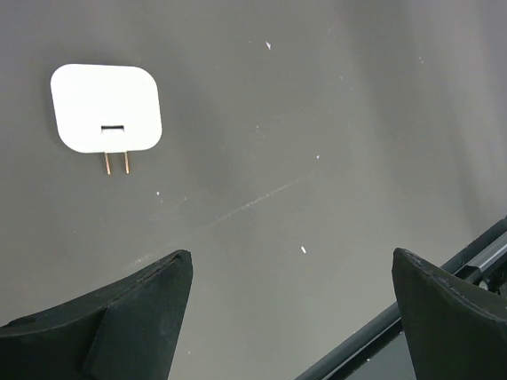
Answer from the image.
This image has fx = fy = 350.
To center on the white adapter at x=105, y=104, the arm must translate left.
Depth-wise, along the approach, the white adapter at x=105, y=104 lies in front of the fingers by 12 cm.
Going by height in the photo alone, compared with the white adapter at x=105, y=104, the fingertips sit lower.
